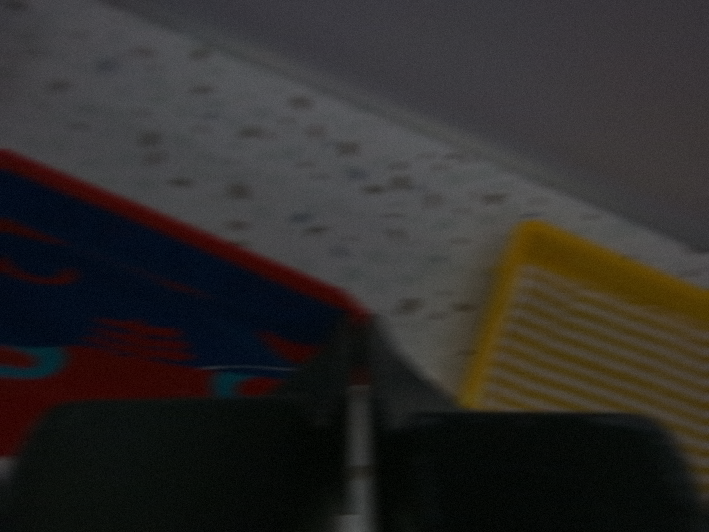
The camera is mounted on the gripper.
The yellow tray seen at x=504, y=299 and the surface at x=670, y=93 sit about 235 mm from each other.
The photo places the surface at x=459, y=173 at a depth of 503 mm.
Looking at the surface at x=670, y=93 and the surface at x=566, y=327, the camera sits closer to the surface at x=670, y=93.
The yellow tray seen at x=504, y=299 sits 413 mm from the camera.
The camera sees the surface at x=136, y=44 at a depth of 490 mm.
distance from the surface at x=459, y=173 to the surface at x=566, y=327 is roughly 206 mm
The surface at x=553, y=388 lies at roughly 437 mm from the camera.
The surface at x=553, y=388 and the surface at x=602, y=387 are 55 mm apart.
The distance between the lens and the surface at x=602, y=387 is 445 mm.
